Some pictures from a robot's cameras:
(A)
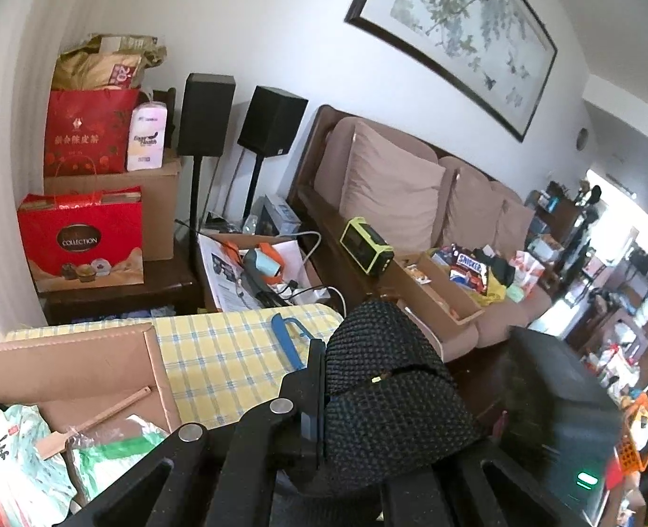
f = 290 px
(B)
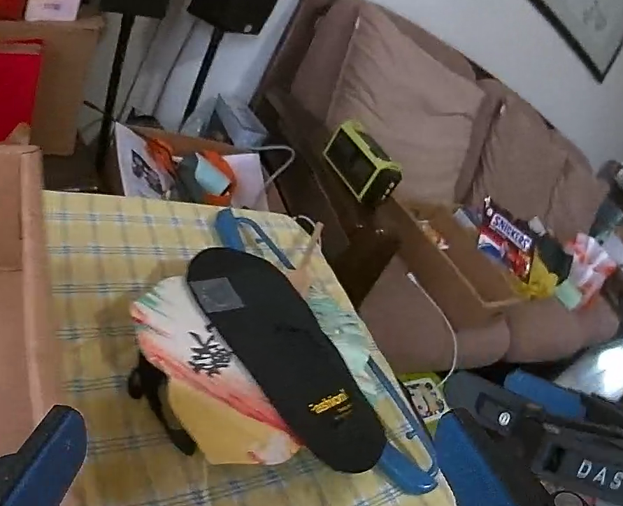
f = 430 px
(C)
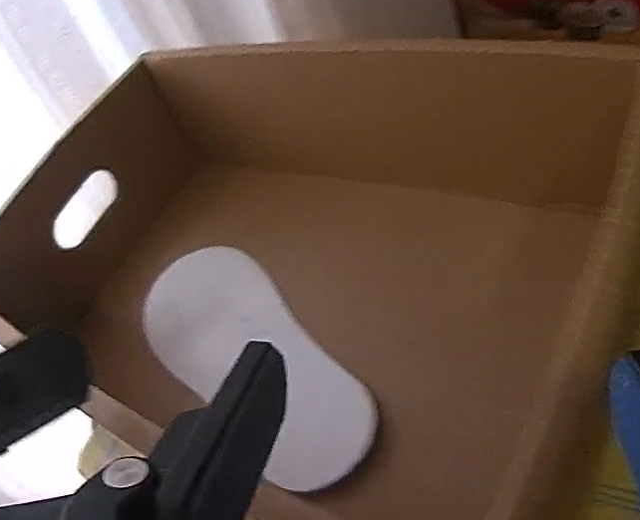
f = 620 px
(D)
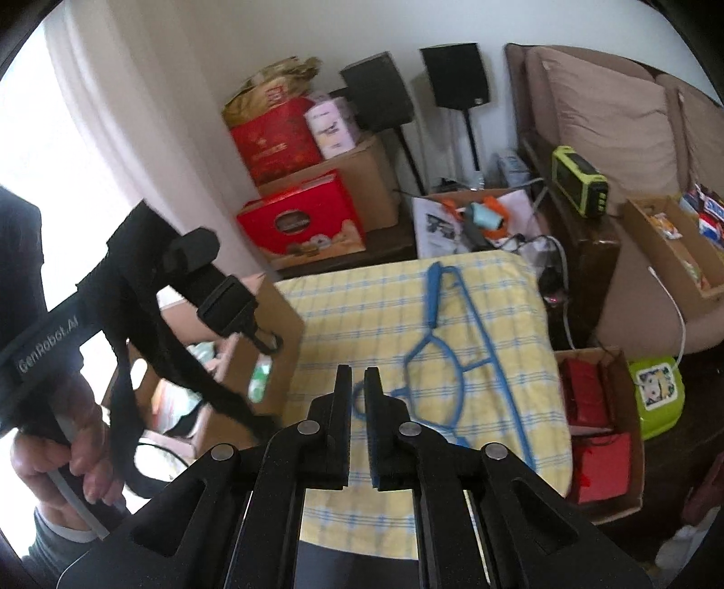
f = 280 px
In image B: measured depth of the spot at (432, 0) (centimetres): 122.0
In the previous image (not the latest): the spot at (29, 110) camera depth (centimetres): 49.6
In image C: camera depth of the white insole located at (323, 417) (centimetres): 31.3
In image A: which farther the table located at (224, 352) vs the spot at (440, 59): spot at (440, 59)
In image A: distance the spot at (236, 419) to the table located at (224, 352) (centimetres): 11.0
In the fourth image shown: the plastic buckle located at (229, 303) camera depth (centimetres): 14.3
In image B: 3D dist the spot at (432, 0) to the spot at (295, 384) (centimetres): 138.0
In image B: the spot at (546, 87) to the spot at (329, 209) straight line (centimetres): 155.2
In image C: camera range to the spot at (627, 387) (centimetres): 10.1
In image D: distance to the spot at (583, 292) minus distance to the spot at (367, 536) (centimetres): 20.7
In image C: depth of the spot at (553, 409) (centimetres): 16.3
